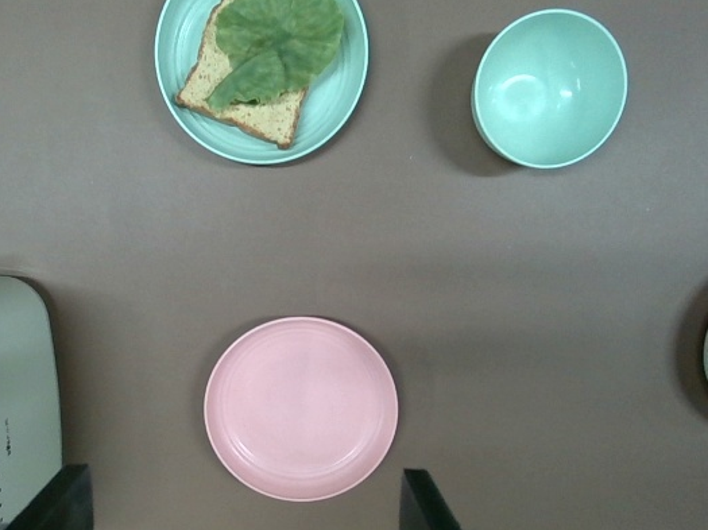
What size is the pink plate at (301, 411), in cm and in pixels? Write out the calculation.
Actual size: about 20.1 cm
Opposite edges: (205, 409), (397, 409)
Size in the image = 397 - 205 = 192 px
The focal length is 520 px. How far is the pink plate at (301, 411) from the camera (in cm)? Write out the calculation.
Depth = focal length * actual size / size in the image = 520 * 20.1 / 192 = 54.4 cm
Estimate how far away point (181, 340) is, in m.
0.55
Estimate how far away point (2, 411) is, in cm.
43.3
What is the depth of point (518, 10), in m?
0.50
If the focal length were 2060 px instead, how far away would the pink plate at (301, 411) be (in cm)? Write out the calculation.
Depth = focal length * actual size / size in the image = 2060 * 20.1 / 192 = 215.7 cm
